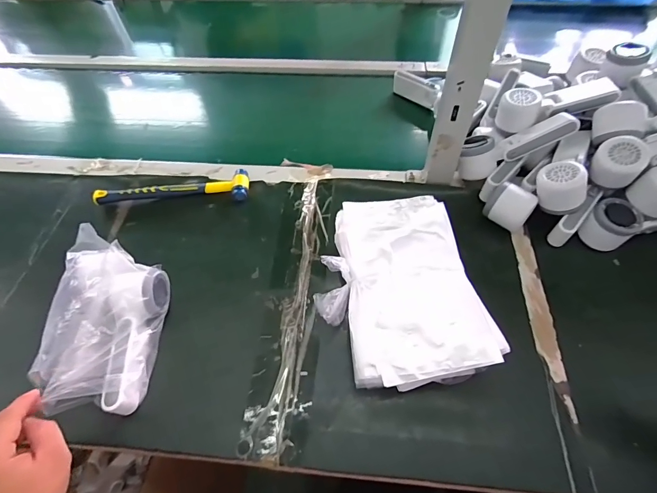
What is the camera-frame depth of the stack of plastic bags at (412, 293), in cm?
46.6
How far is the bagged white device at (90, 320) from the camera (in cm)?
43.1
